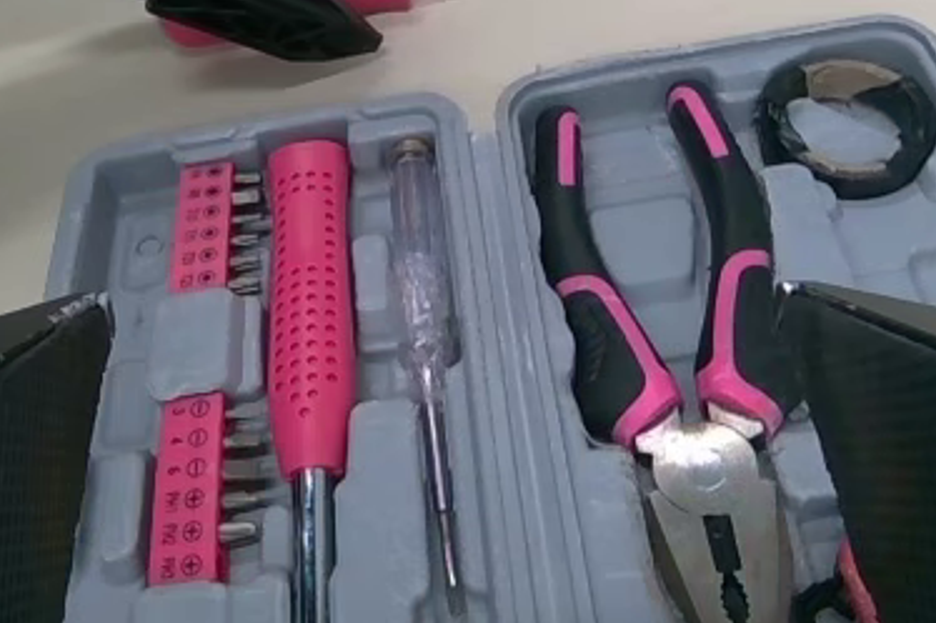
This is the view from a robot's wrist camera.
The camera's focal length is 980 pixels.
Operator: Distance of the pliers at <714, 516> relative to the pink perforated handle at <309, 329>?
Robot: Approx. 10.3 centimeters.
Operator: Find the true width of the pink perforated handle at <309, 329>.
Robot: Approx. 2.1 centimeters.
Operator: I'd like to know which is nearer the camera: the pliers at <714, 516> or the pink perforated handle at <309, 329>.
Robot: The pliers.
